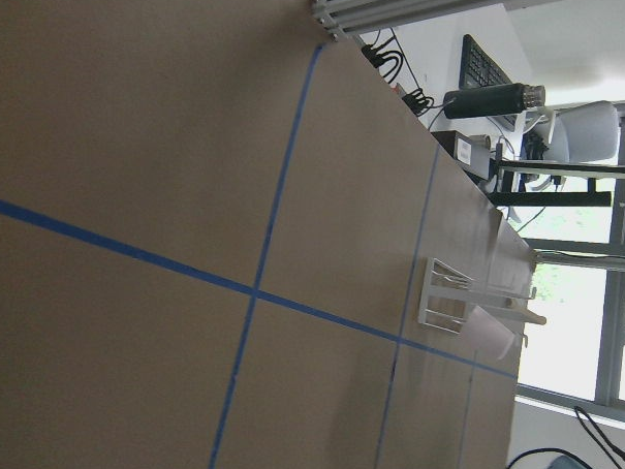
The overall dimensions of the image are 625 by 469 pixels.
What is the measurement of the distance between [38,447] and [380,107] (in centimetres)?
64.7

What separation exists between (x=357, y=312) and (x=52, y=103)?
53.7 cm

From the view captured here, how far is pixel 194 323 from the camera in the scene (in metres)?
0.52

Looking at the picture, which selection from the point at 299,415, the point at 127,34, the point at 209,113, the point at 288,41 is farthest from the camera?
the point at 299,415

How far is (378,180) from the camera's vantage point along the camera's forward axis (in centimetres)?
80.0

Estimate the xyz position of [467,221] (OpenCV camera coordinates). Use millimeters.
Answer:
(366, -31, 1141)

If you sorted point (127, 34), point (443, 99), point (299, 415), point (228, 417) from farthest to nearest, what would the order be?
1. point (443, 99)
2. point (299, 415)
3. point (228, 417)
4. point (127, 34)

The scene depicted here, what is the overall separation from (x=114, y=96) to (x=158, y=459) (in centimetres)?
36.3

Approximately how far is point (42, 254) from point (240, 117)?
0.26m

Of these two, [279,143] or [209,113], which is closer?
[209,113]

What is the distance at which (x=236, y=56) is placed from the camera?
1.762 ft

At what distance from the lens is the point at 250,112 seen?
0.56 m

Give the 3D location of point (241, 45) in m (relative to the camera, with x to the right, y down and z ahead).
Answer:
(-0.081, -0.213, 0.542)

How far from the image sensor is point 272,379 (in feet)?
2.05

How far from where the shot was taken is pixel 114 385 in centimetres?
44.7

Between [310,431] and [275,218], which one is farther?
[310,431]

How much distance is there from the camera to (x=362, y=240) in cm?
77.6

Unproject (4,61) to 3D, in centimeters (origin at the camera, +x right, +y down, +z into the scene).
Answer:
(-23.2, -13.1, 35.8)

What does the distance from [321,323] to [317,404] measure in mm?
118

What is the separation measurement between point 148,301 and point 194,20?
11.36 inches

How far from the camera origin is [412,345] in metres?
0.94

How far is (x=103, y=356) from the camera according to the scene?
1.431 feet

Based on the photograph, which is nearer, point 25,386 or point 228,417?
point 25,386
